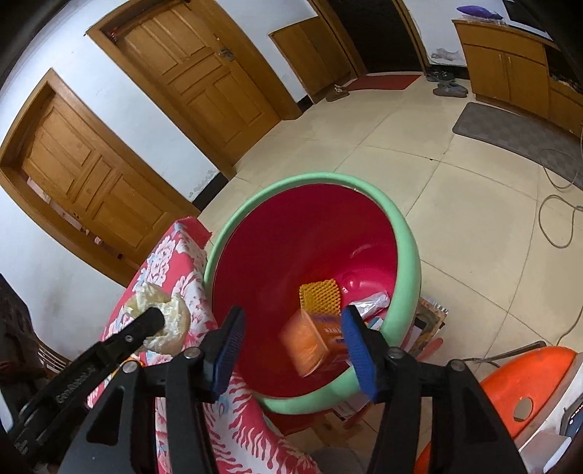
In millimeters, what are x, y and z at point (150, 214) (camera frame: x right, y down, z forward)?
(-1280, -353, 1711)

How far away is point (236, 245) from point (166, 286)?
0.399 ft

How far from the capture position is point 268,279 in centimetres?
34.5

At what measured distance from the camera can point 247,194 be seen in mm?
1484

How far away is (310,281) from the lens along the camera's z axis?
397mm

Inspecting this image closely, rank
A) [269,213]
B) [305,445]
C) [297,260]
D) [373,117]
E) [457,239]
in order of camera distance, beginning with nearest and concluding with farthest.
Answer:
[269,213], [297,260], [305,445], [457,239], [373,117]

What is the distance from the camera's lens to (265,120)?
1.957m

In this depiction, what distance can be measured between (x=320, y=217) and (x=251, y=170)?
5.132ft

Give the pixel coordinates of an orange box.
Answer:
(310, 341)

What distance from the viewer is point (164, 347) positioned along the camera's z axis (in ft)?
0.434

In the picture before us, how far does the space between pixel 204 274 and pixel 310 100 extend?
7.376 feet

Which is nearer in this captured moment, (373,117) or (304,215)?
(304,215)

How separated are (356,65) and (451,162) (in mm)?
1955

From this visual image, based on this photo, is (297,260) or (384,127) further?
(384,127)

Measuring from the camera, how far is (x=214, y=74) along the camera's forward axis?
1441mm

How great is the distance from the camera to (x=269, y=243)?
31.5cm

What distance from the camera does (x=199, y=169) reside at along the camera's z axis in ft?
5.272

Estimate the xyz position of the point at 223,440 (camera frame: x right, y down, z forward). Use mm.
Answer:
(-53, 144, 121)
